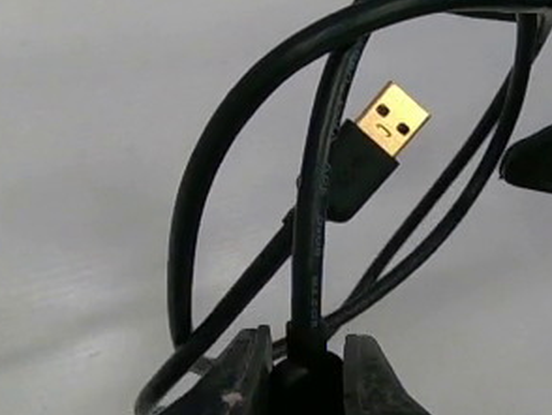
Prompt: Compute the depth of pixel column 147, row 237 in camera coordinates.
Response: about 15.5 inches

Prompt: From the camera, how far is pixel column 49, row 331?
Response: about 14.1 inches

Prompt: I'm trying to tell which is farther from the camera, pixel column 10, row 164 or pixel column 466, row 414.
Response: pixel column 466, row 414

Prompt: Estimate how far from the lens pixel column 183, row 121 is.
Response: about 16.8 inches

Prompt: Find the distance between pixel column 537, row 138 and the camera.
Response: about 7.4 inches

Prompt: Give me the range from the camera to pixel column 177, row 81.
Response: about 17.0 inches

